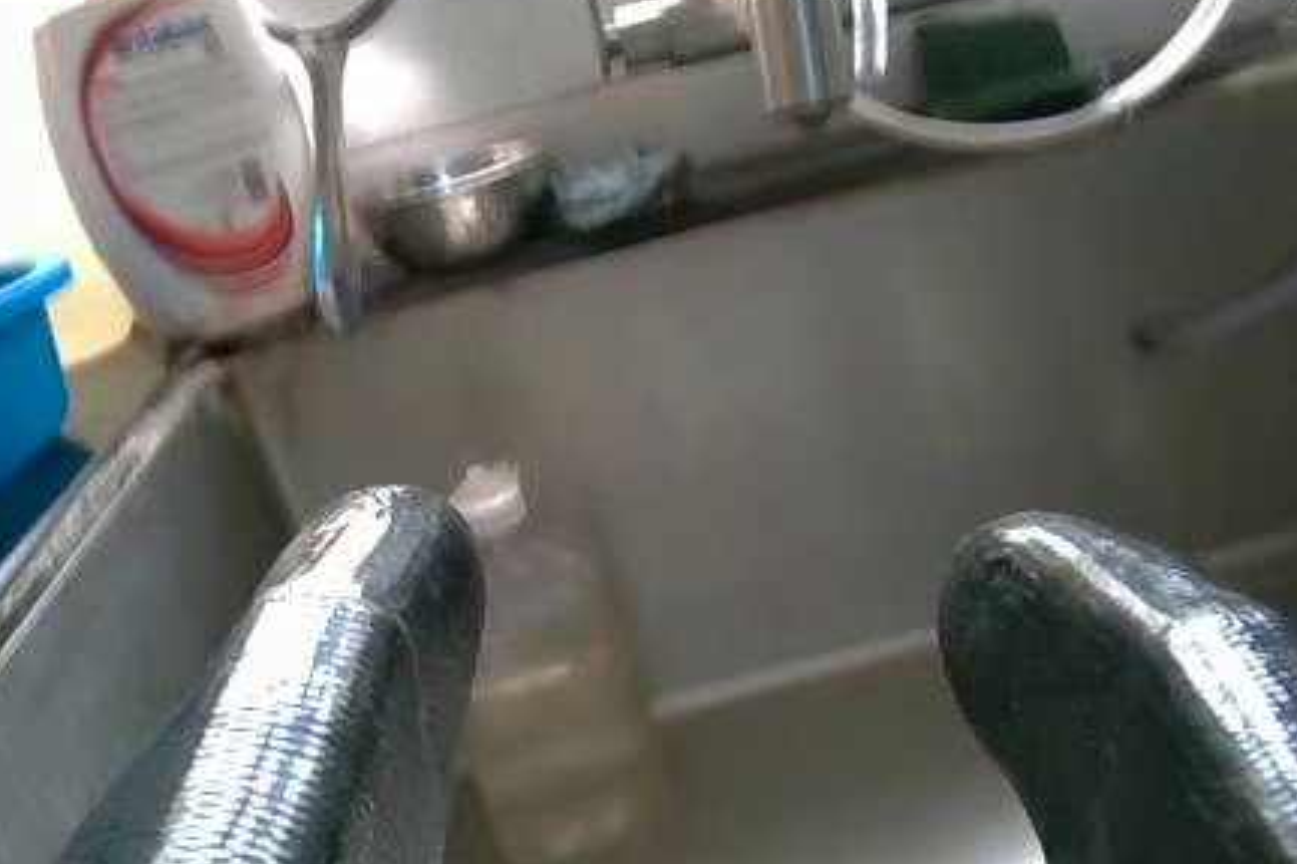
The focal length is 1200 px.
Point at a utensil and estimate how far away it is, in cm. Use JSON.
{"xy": [452, 212], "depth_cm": 48.5}
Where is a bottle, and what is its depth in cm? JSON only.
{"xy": [567, 763], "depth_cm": 50.5}
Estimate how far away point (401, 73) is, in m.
0.51
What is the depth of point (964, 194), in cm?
51.0
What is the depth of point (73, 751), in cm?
29.5
